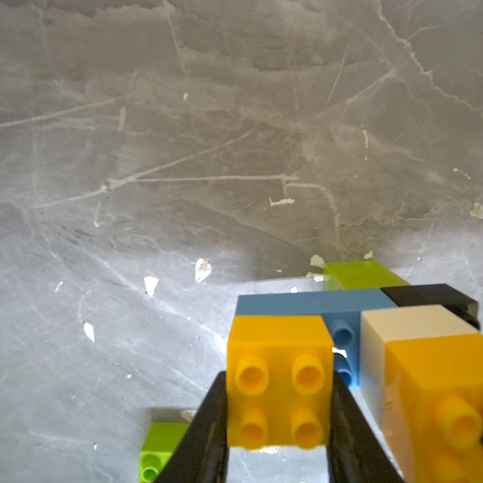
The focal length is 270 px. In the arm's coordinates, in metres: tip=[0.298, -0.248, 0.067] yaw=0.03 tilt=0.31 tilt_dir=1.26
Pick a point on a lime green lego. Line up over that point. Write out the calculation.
Lime green lego: at (165, 433)
Spot straight below the gripper: (273, 387)
Error right in the picture ~ -0.058 m
Error up in the picture ~ -0.070 m
Picture right, in the arm's axes = (cos(yaw), sin(yaw)) = (cos(0.03), sin(0.03)) = (1.000, 0.030)
Picture up, in the arm's axes = (-sin(yaw), cos(yaw)) = (-0.030, 1.000)
Move = error right * picture right + error up * picture up = -0.058 * (1.000, 0.030) + (-0.070) * (-0.030, 1.000) = (-0.056, -0.072) m
Target = tip + move = (0.298, -0.248) + (-0.056, -0.072) = (0.242, -0.320) m
Length of the move = sqrt((-0.056)**2 + (-0.072)**2) = 0.091 m
Already lined up (within 0.02 m)? 0.091 >= 0.02, so no
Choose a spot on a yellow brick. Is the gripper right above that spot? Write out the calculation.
Yellow brick: at (280, 349)
Spot straight below the gripper: (273, 387)
Error right in the picture ~ 0.002 m
Error up in the picture ~ 0.022 m
Picture right, in the arm's axes = (cos(yaw), sin(yaw)) = (cos(0.03), sin(0.03)) = (1.000, 0.030)
Picture up, in the arm's axes = (-sin(yaw), cos(yaw)) = (-0.030, 1.000)
Move = error right * picture right + error up * picture up = 0.002 * (1.000, 0.030) + 0.022 * (-0.030, 1.000) = (0.001, 0.022) m
Target = tip + move = (0.298, -0.248) + (0.001, 0.022) = (0.299, -0.226) m
Length of the move = sqrt(0.001**2 + 0.022**2) = 0.022 m
Lined up (within 0.02 m)? 0.022 >= 0.02, so no
